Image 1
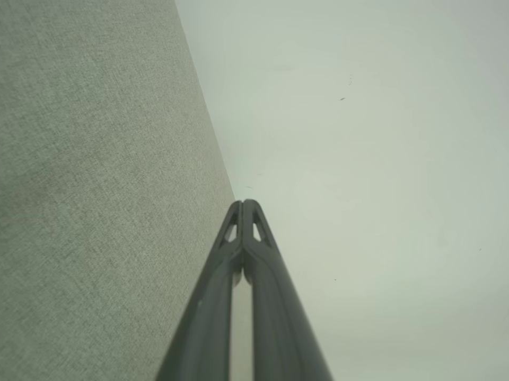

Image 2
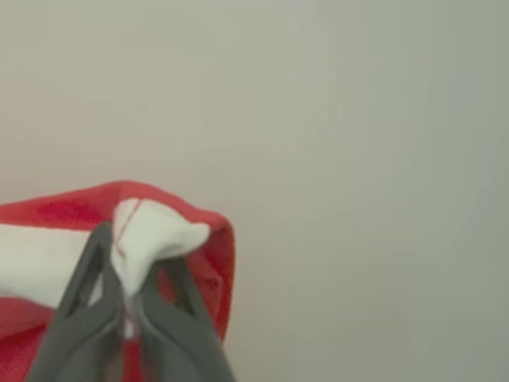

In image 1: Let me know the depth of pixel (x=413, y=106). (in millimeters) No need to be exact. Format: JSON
{"estimate_mm": 469}
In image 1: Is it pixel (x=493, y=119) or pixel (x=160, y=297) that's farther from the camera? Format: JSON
{"estimate": "pixel (x=493, y=119)"}
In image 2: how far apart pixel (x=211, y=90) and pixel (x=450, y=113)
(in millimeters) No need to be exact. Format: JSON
{"estimate_mm": 94}
